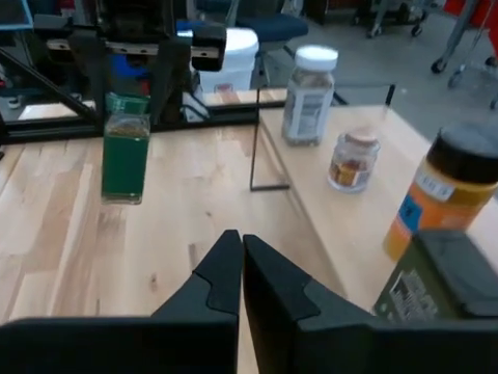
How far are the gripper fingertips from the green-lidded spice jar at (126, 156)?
23.9 cm
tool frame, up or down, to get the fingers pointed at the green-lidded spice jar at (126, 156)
down
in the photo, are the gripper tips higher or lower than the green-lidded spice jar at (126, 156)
lower
